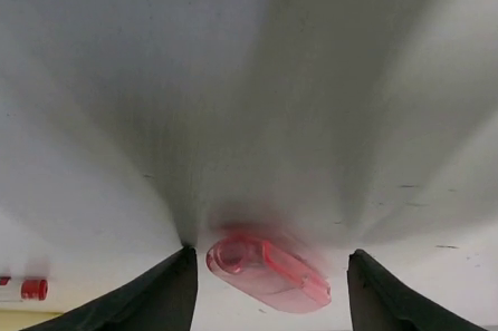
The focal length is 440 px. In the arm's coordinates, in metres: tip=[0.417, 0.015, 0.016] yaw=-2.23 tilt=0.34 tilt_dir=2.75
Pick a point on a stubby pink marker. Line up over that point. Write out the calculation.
Stubby pink marker: at (267, 271)
Going straight down, the gripper lands at: (270, 253)
Offset right in the picture ~ -0.002 m
Offset up in the picture ~ 0.009 m (measured parallel to the ground, though from here the point appears below the landing spot)
Picture right, in the arm's axes = (cos(yaw), sin(yaw)) = (cos(-2.23), sin(-2.23)) = (-0.612, -0.790)
Picture up, in the arm's axes = (-sin(yaw), cos(yaw)) = (0.790, -0.612)
Move = offset right * picture right + offset up * picture up = -0.002 * (-0.612, -0.790) + 0.009 * (0.790, -0.612) = (0.008, -0.004) m
New position = tip + move = (0.417, 0.015) + (0.008, -0.004) = (0.425, 0.011) m
Length of the move = sqrt(0.008**2 + (-0.004)**2) = 0.009 m
Lined up to begin with (within 0.02 m)? 0.009 < 0.02, so yes
